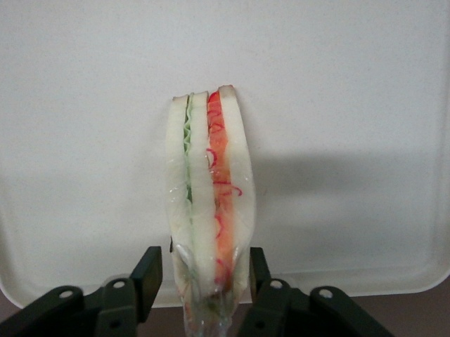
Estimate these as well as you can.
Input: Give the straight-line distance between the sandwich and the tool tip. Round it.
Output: about 4 cm
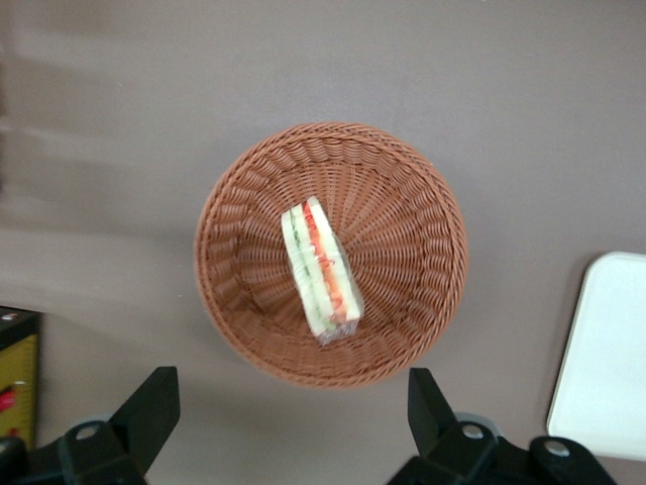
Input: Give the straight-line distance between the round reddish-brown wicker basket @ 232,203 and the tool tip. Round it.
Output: about 30 cm
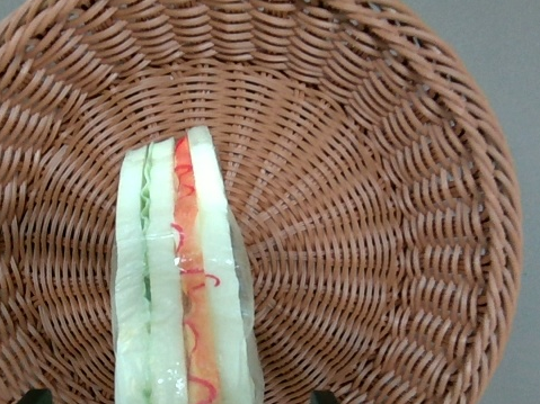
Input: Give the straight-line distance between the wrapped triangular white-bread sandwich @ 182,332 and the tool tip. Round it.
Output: about 3 cm
